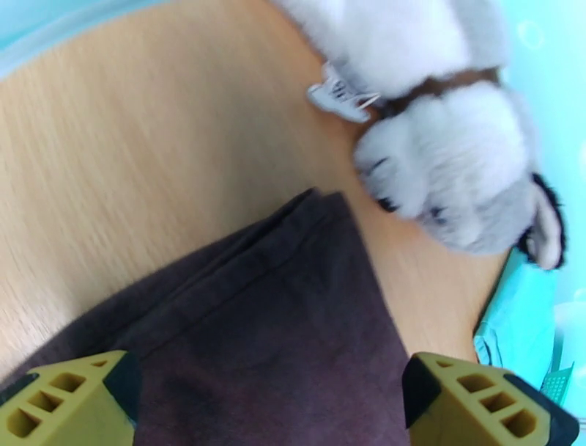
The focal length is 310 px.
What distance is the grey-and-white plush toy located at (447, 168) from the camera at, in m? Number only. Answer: 0.12
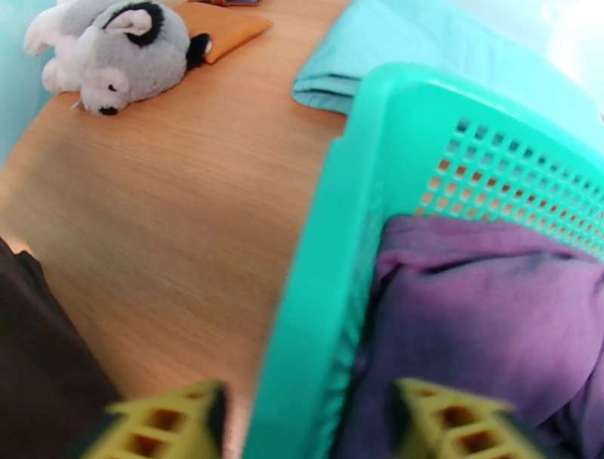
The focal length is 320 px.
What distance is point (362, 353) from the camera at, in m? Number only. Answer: 0.16
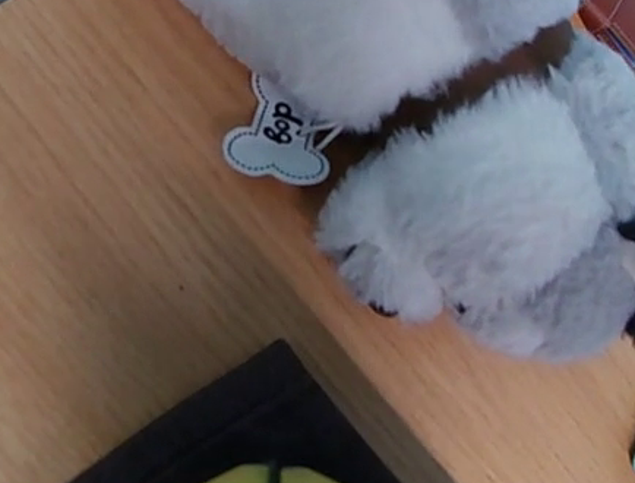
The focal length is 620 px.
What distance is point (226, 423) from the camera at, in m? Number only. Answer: 0.18
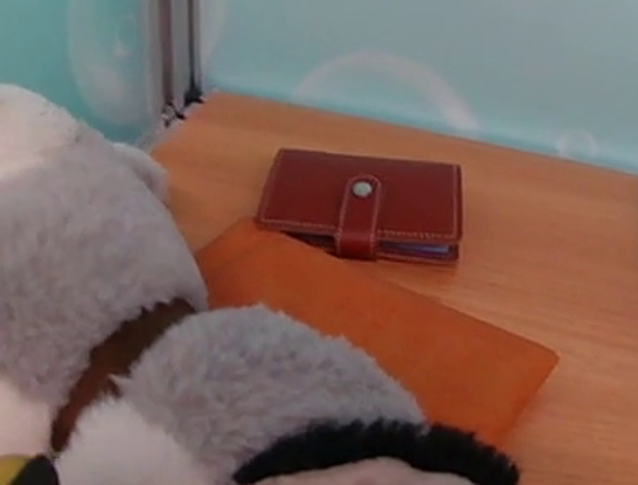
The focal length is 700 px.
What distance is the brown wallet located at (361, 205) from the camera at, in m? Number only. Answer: 0.36
